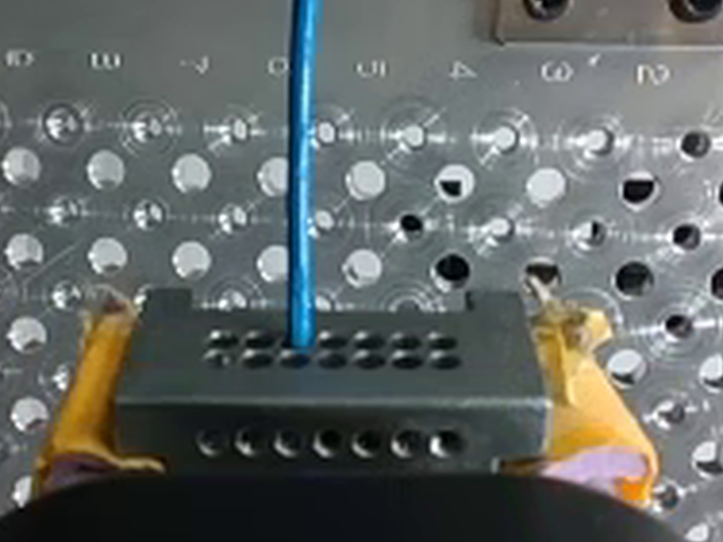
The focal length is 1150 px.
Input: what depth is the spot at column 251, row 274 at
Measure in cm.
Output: Looks like 26.9 cm.
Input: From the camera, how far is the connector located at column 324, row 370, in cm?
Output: Depth: 11.5 cm.
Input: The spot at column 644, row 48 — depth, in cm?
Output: The camera is 25.1 cm from the spot at column 644, row 48.
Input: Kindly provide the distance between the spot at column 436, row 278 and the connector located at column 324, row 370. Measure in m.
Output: They're about 0.153 m apart.
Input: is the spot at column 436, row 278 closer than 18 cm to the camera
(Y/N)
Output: N
